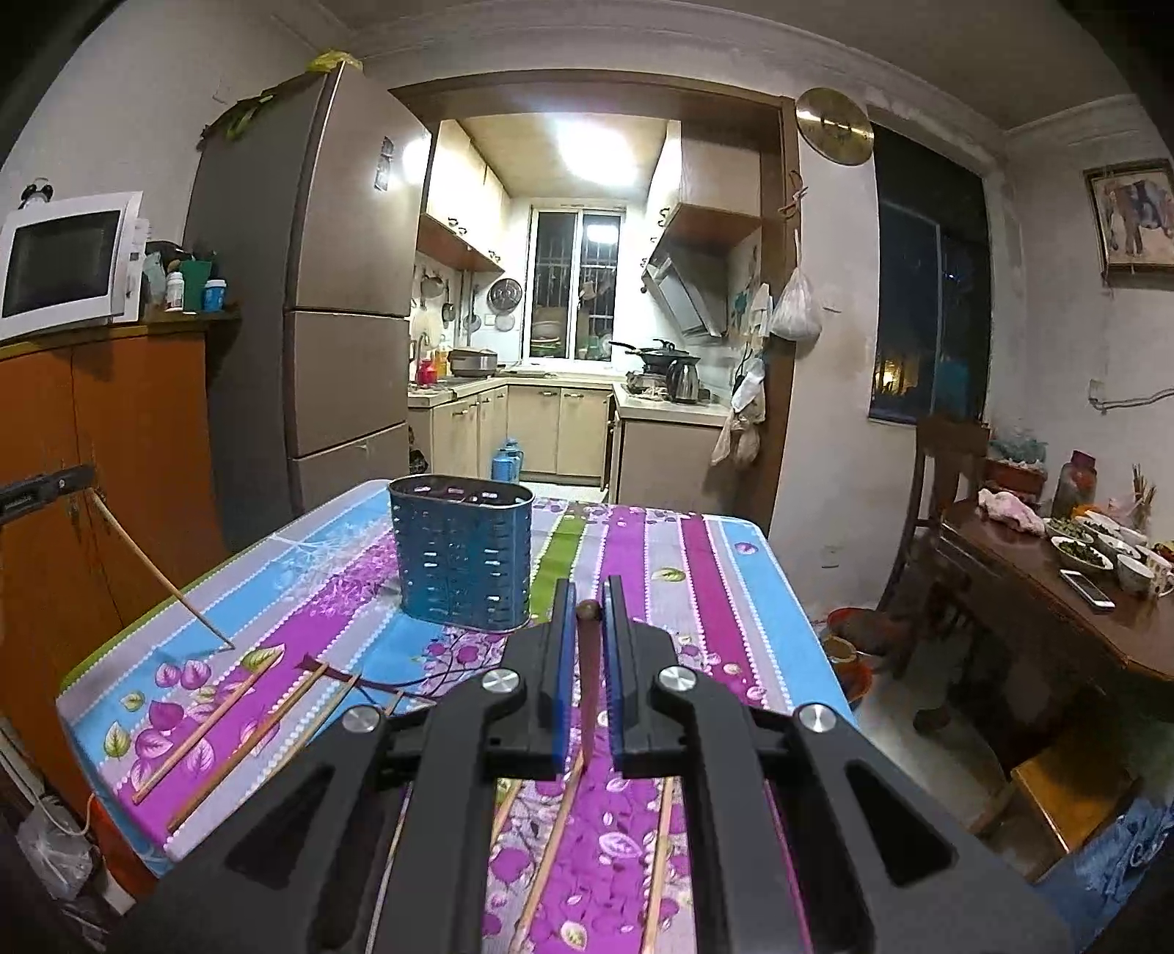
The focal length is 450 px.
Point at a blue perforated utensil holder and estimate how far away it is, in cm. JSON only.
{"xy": [462, 531], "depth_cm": 40.8}
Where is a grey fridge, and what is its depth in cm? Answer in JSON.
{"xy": [307, 200], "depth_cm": 72.3}
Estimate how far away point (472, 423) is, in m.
2.410
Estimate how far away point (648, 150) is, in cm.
219.1
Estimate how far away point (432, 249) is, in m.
2.445
